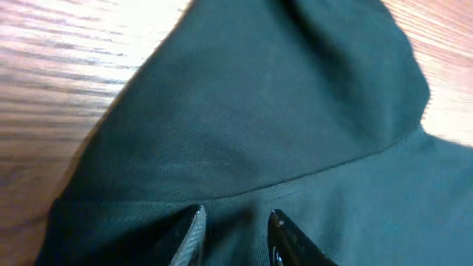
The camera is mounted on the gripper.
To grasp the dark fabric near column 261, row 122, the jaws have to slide right.
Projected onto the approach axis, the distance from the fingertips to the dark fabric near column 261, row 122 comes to 3.6 cm.
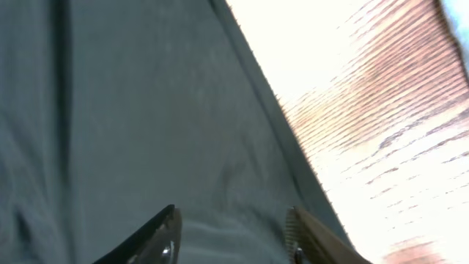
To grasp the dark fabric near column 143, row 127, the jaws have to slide left.
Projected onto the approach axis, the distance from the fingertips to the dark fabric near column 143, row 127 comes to 12.2 cm.
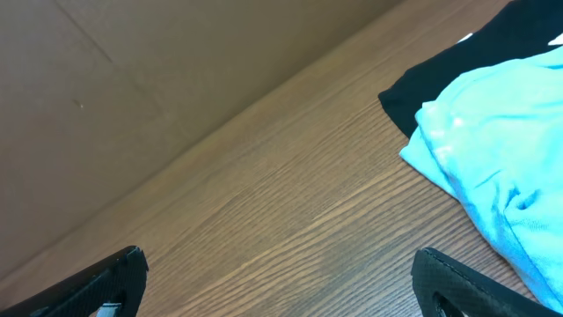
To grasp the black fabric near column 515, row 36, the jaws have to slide right.
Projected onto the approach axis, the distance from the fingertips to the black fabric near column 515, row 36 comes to 30.1 cm.
